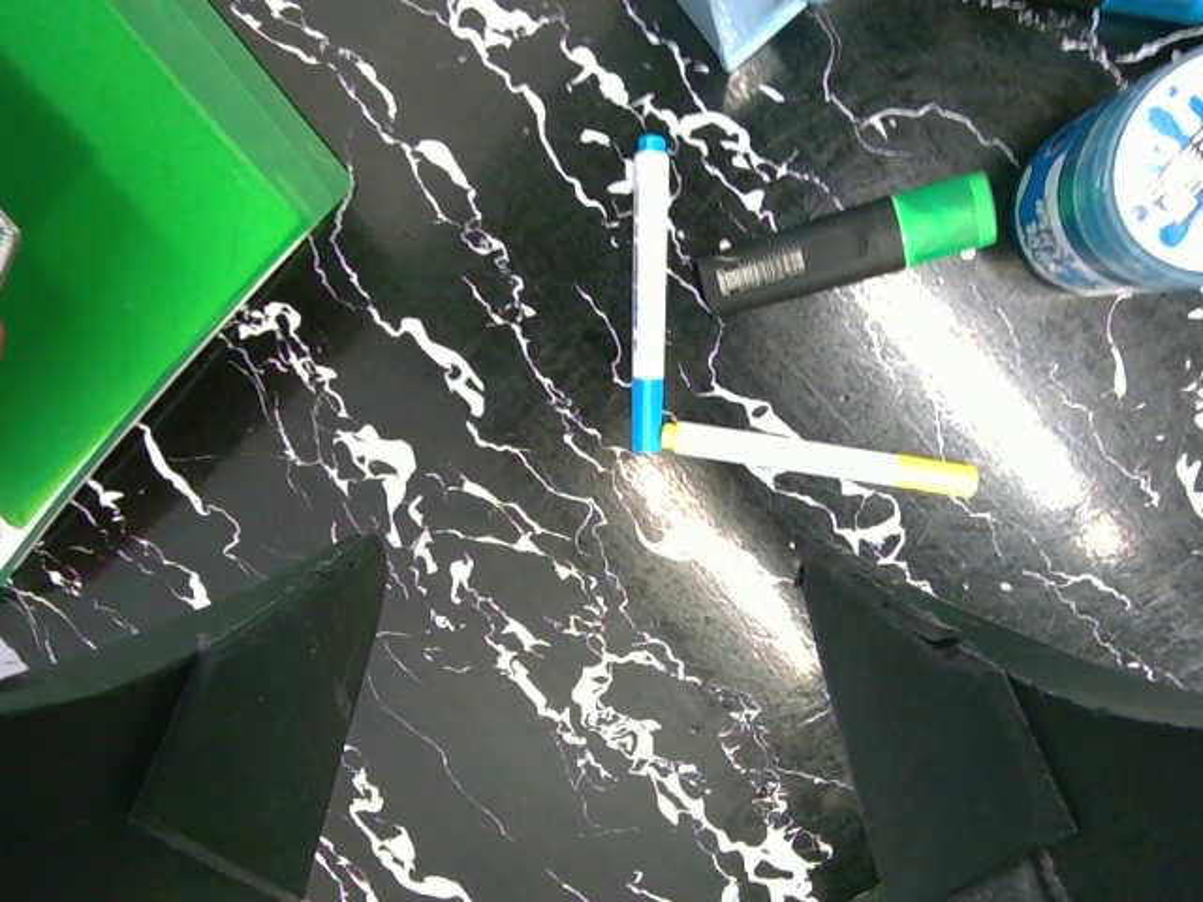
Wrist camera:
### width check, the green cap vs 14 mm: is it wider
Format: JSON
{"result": true}

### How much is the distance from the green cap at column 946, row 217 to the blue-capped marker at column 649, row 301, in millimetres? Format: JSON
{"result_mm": 111}

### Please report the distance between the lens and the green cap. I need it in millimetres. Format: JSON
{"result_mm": 259}

